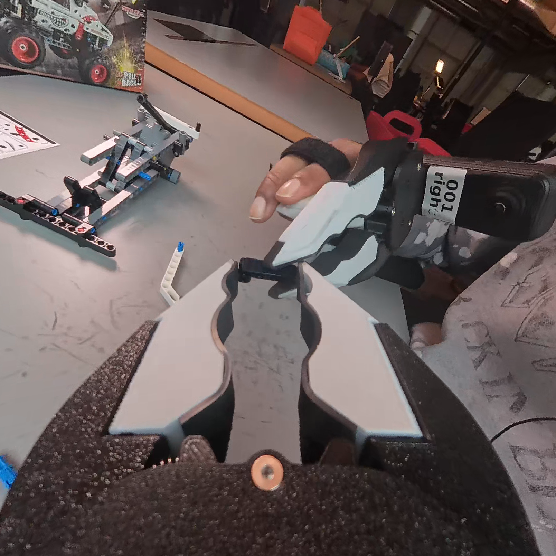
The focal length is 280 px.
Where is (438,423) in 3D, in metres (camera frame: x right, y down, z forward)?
(0.037, 0.034, 0.064)

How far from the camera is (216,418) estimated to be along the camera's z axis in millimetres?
68

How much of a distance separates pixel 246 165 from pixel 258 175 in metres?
0.028

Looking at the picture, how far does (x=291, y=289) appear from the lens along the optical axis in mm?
151

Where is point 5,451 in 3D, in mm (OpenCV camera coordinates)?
(-131, 83, 125)

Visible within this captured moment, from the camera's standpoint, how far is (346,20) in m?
4.441

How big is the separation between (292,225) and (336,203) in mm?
28

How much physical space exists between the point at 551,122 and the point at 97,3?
1.140m

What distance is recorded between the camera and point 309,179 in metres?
0.177

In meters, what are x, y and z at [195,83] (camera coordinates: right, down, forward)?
(-0.180, -0.418, 0.623)

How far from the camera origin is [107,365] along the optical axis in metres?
0.075

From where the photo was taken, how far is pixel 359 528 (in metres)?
0.043

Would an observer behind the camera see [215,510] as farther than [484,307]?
No

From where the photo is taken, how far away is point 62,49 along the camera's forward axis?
0.386 meters

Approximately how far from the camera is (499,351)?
0.249m

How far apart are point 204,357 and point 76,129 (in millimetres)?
396

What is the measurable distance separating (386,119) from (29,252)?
4.559 ft

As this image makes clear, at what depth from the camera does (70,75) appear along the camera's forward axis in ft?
1.338

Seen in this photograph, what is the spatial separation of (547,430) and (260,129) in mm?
656
